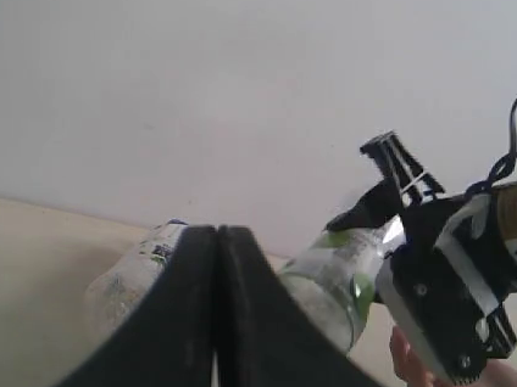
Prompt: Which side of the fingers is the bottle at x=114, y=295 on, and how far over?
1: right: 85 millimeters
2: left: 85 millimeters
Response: 2

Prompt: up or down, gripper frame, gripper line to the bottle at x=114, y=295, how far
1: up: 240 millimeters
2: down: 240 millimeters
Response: 2

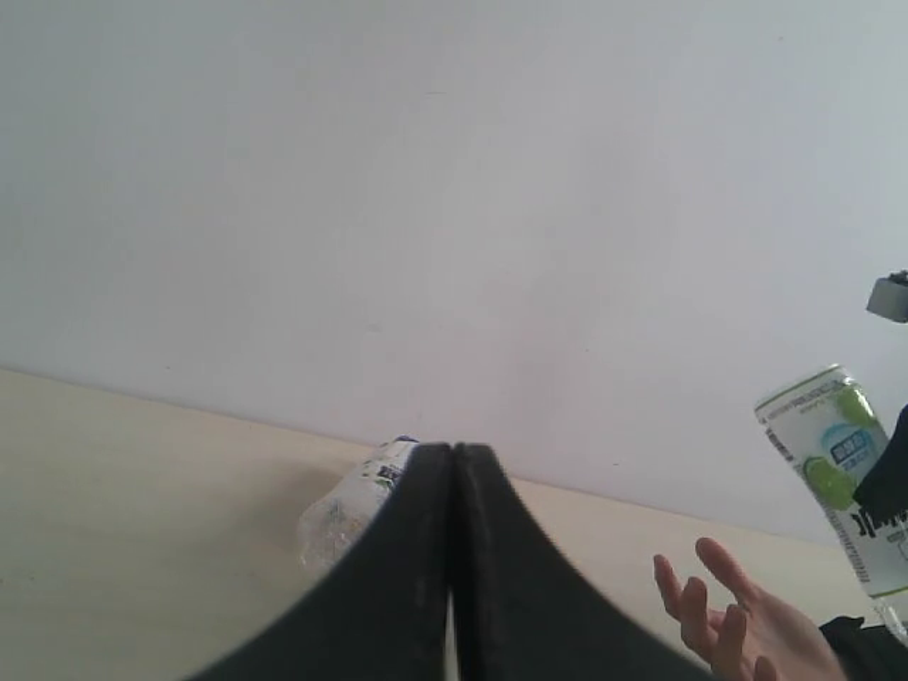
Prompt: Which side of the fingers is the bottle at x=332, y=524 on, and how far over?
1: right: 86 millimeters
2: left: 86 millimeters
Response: 2

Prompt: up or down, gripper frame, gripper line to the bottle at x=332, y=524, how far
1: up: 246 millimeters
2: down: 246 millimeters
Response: 2

